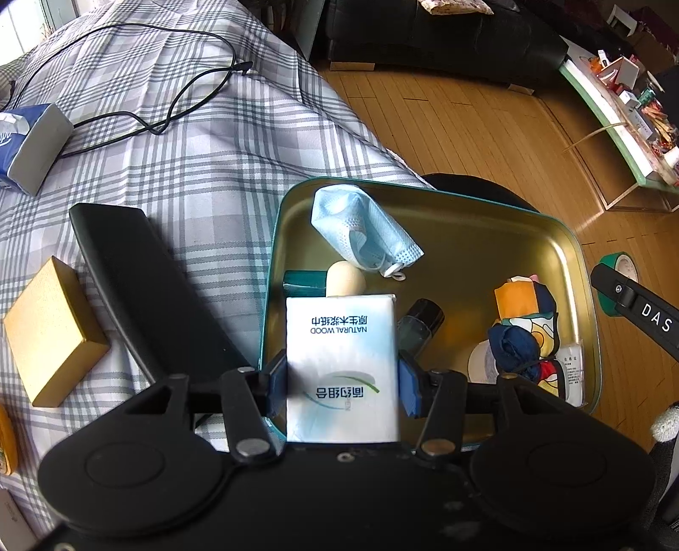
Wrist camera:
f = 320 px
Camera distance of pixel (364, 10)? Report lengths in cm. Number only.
66.6
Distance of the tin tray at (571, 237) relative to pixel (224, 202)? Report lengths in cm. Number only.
34.1
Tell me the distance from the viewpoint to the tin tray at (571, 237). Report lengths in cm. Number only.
27.4
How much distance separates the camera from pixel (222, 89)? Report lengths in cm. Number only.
29.6
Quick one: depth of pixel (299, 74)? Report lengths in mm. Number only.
402
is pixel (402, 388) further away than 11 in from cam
no
